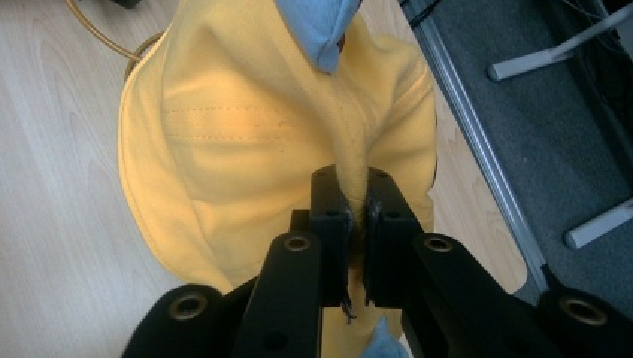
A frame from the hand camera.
The z-distance from the camera to the surface at 429,269 is 6.4 cm.
The surface at 78,330 and the surface at 309,248 are 36.8 cm apart.
The photo places the surface at 593,82 at a depth of 152.0 cm.
The surface at 78,330 sits 32.0 cm from the camera.
The straight-line distance between the surface at 406,100 and the surface at 191,106 is 9.0 cm.
Seen from the camera, of the surface at 406,100 and the surface at 309,248 the further one is the surface at 406,100.
Seen from the camera, the surface at 191,106 lies at a depth of 13.7 cm.
The distance between the camera and the surface at 23,302 comes out to 31.2 cm.
